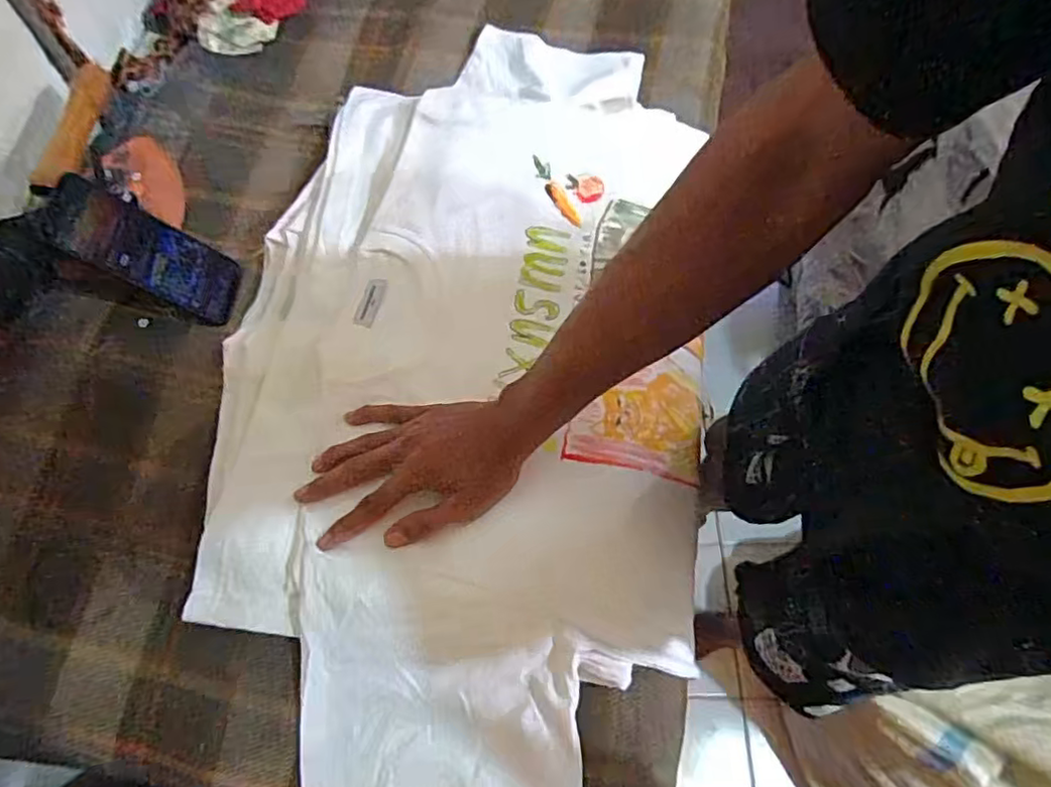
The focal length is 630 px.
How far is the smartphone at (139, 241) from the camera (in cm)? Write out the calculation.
Edges: (42, 201), (233, 309)
Actual size across the line of sight ≈ 21.2 cm
Apparent size = √((233 − 42)² + (309 − 201)²) = 219 px
Depth = focal length × actual size ÷ apparent size = 630 × 21.2 ÷ 219 = 61.0 cm
